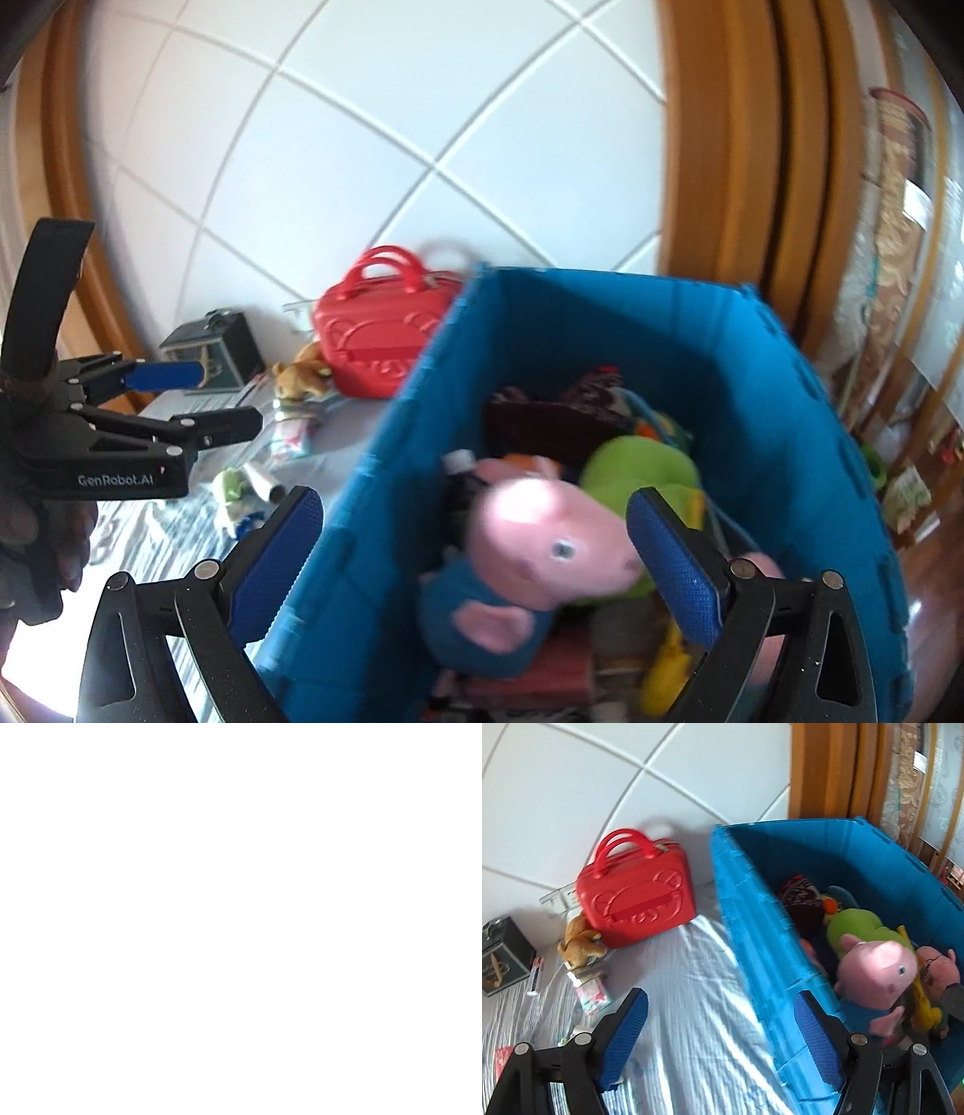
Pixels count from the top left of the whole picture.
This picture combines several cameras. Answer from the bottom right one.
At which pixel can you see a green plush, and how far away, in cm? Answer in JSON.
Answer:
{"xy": [856, 922], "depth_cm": 37.6}

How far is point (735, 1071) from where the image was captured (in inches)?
15.24

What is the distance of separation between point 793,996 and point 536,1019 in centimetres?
67.1

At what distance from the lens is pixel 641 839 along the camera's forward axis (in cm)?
49.7

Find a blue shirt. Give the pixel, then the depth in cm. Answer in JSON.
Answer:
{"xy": [857, 1015], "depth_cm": 22.9}

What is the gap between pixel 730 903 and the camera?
1.360 feet

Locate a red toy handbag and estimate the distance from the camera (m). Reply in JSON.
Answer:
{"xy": [635, 898], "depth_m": 0.531}

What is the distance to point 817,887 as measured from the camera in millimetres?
612

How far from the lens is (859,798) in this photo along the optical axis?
0.655m

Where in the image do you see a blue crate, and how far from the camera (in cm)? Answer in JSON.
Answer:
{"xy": [753, 917], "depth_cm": 29.0}

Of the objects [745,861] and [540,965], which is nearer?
[745,861]

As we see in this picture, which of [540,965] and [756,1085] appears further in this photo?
[540,965]

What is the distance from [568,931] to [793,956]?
0.584 meters

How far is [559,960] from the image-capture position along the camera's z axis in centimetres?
59.5

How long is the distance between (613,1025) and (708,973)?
486mm

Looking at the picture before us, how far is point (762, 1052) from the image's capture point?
414mm

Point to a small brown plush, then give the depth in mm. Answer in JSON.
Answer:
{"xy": [580, 941], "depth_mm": 490}

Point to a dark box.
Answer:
(495, 954)

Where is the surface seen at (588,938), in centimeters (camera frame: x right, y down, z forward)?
(-33.9, 4.7, 51.3)

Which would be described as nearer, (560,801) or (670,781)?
(560,801)

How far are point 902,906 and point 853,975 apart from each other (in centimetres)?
32.3

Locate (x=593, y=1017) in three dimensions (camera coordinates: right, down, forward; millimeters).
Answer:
(-321, 240, 470)

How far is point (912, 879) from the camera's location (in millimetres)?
378
